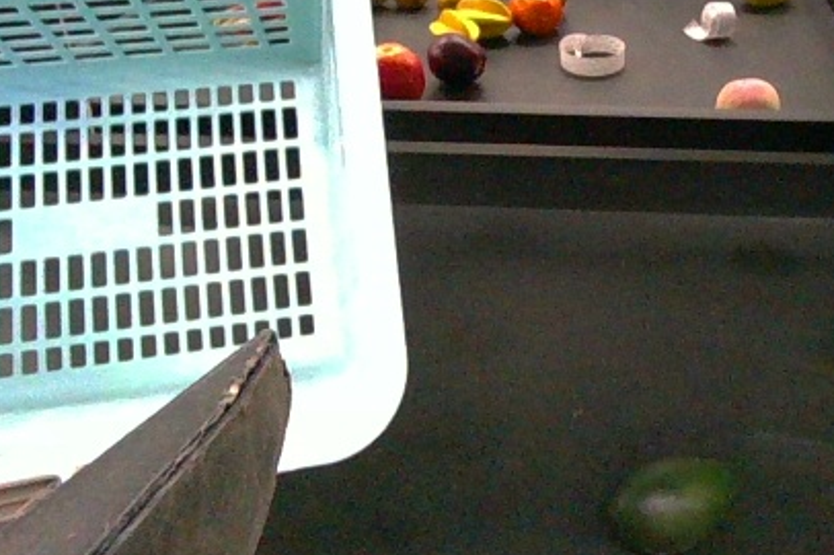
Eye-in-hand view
1. If the smooth dark green fruit @ [670, 502] slid steadily leftward across the picture while the red apple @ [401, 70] stayed put, would their side-to-side gap shrink at first? Return JSON.
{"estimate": "yes"}
2. Viewing this photo on a small screen that starts at the top and scrolls down, which of the tape roll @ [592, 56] or the smooth dark green fruit @ [670, 502] comes into view first? Return JSON.
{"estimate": "the tape roll"}
3. If this image were mirrored left-to-right, would the smooth dark green fruit @ [670, 502] then be to the right or left of the red apple? Return JSON.
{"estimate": "left"}
4. If the lens is focused on the tape roll, should I tell the photographer to turn the focus farther or nearer to sharpen the smooth dark green fruit @ [670, 502]? Return JSON.
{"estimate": "nearer"}
5. Suppose one were moved onto the camera's line of sight to the other, both keeping their distances. Which of the tape roll or the smooth dark green fruit @ [670, 502] would be blocked? Return JSON.
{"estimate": "the tape roll"}
